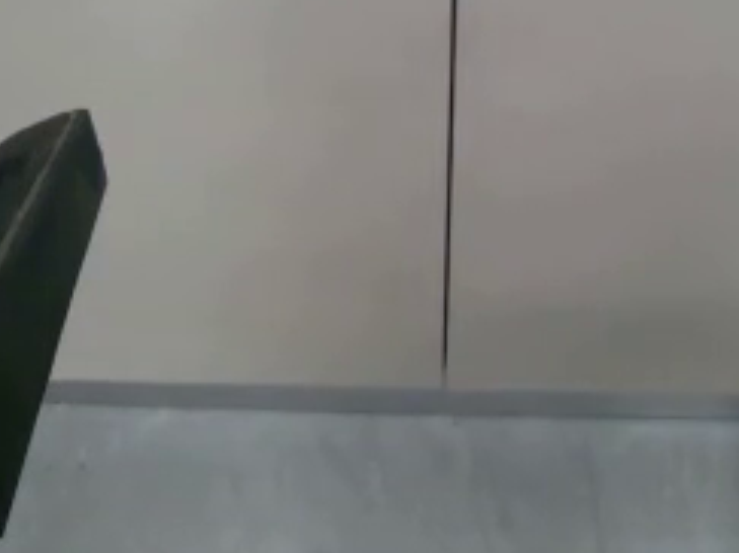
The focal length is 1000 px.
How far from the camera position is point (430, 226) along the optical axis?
1.871ft

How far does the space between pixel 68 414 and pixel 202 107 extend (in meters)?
0.399

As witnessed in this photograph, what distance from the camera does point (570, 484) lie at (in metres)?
0.768

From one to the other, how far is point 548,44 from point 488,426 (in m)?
0.400

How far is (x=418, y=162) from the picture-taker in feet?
1.750

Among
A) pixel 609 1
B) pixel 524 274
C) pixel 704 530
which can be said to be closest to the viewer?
pixel 609 1

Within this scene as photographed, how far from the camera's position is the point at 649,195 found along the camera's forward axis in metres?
0.549

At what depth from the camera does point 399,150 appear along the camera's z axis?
1.733 feet

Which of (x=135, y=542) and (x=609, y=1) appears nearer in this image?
(x=609, y=1)

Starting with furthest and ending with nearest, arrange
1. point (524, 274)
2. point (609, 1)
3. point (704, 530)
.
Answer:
1. point (704, 530)
2. point (524, 274)
3. point (609, 1)

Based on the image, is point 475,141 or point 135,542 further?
point 135,542

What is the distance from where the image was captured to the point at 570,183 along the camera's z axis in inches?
21.35

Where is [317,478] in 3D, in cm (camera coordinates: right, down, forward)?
(-3.9, 15.2, 78.0)

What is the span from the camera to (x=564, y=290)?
0.612 m

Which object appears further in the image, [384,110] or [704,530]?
[704,530]

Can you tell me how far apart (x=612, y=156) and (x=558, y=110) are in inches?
1.80

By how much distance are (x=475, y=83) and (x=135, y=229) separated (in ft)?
0.729

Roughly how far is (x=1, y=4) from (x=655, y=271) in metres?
0.391

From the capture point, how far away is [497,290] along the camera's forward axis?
61.3 centimetres

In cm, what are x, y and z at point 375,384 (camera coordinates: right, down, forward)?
(0.4, 7.2, 69.0)

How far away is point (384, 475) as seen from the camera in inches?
30.67

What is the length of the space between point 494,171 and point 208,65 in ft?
0.532

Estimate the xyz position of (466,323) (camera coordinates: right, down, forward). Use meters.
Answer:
(0.062, 0.028, 0.638)
